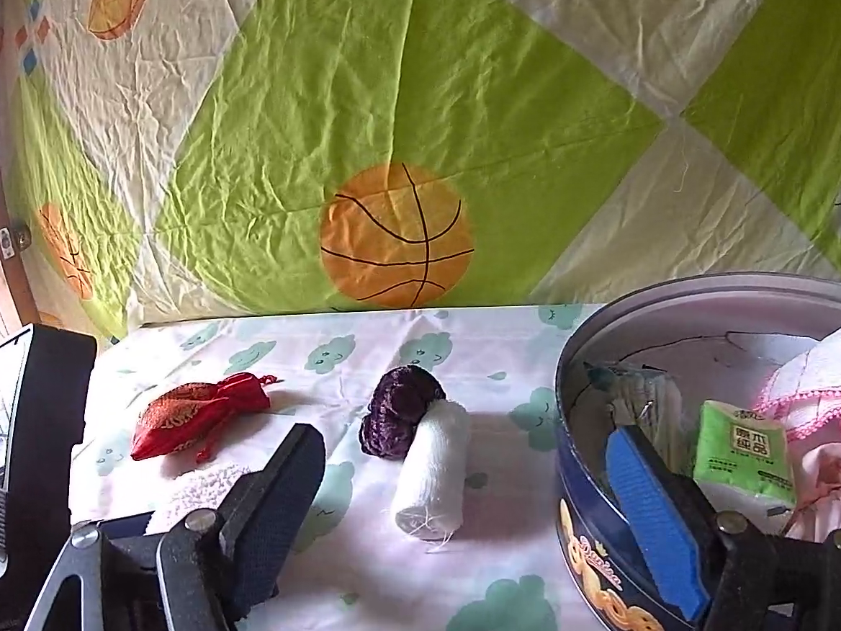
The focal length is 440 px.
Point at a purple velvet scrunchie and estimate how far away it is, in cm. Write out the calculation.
Position in the image: (408, 389)
Opposite edges: (368, 454), (425, 369)
Apparent size = √((425 − 368)² + (454 − 369)²) = 102 px
True size ≈ 5.8 cm
Distance = focal length × true size / apparent size = 440 × 5.8 / 102 = 25.0 cm
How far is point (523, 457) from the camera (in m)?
0.242
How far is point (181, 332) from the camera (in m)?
0.500
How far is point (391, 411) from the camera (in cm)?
23.2
